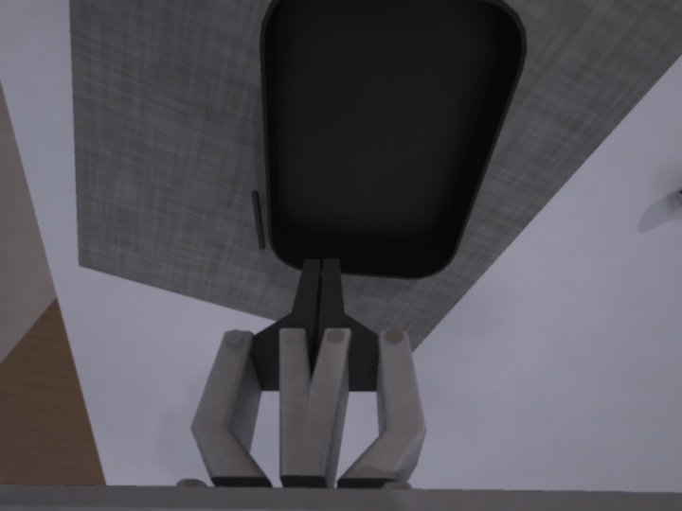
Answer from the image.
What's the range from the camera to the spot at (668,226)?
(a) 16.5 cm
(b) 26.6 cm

b

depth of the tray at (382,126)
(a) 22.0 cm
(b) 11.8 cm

a

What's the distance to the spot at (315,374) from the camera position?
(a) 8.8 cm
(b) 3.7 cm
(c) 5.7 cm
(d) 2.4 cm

a

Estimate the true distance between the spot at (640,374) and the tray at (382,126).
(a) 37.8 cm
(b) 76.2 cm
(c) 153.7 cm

a

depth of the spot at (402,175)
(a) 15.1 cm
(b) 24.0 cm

b

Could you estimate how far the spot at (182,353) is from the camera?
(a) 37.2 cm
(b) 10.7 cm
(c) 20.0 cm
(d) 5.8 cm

a

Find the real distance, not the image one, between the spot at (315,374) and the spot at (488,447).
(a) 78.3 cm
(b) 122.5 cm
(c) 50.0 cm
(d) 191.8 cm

c

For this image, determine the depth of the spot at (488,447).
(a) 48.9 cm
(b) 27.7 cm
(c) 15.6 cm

a

